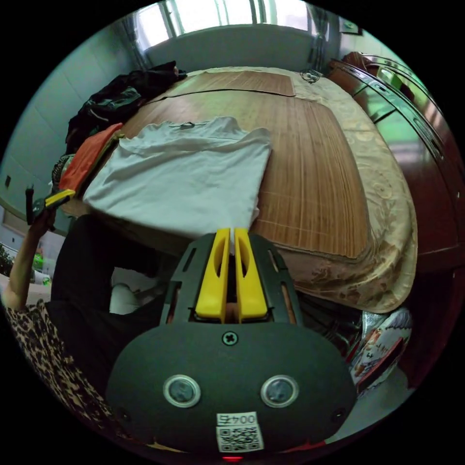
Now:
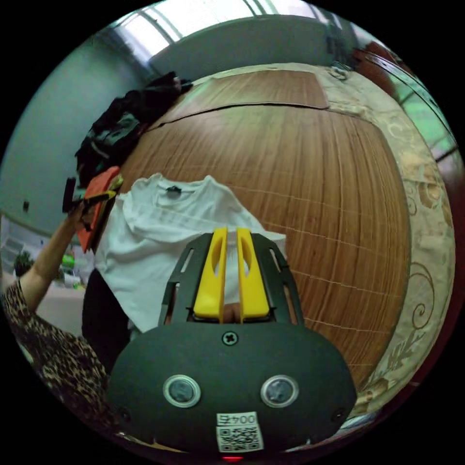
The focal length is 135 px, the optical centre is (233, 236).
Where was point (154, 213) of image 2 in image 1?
[169, 138]
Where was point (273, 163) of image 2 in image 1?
[258, 115]
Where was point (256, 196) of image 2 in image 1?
[250, 126]
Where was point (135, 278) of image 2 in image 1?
[143, 180]
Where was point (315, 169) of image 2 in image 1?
[284, 119]
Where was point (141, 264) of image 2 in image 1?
[152, 168]
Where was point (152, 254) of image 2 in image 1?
[167, 158]
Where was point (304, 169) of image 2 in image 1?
[277, 118]
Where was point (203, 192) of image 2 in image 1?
[214, 123]
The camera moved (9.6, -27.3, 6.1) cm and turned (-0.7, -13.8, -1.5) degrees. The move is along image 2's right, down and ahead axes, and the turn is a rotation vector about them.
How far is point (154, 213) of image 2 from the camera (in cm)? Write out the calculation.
Same point in image 1: (169, 138)
Lens distortion: too large to triangulate
Depth: about 32.6 cm
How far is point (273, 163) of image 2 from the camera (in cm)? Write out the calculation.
Same point in image 1: (258, 115)
Lens distortion: too large to triangulate
Depth: about 26.1 cm
